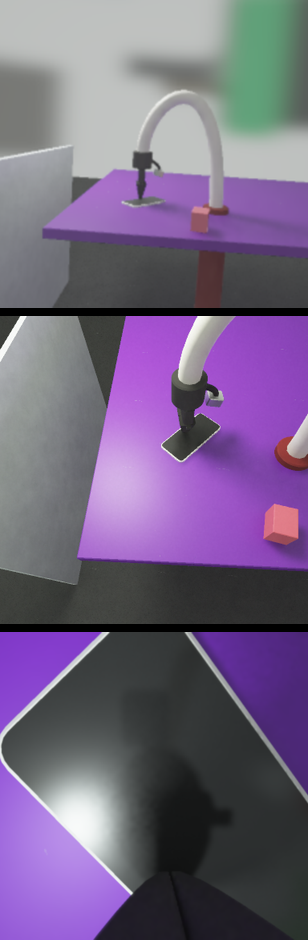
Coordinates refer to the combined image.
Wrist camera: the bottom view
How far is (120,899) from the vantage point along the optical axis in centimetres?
11.1

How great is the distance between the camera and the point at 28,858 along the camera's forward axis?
0.343 ft

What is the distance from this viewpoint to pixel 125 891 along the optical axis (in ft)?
0.36

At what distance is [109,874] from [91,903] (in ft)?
0.06

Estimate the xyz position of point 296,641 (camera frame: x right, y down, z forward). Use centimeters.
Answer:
(4.8, -4.9, 8.8)

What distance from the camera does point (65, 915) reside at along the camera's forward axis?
0.11 metres

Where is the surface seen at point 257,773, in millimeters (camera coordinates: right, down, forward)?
(36, -4, 90)

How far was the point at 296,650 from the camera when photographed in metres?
0.09

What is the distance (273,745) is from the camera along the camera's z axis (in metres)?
0.10

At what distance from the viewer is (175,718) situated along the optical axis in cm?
8.5

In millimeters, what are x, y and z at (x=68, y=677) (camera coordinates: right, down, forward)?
(-28, -35, 80)

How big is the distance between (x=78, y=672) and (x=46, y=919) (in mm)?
105

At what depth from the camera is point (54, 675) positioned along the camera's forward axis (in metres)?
0.09

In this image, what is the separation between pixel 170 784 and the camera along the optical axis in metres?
0.09
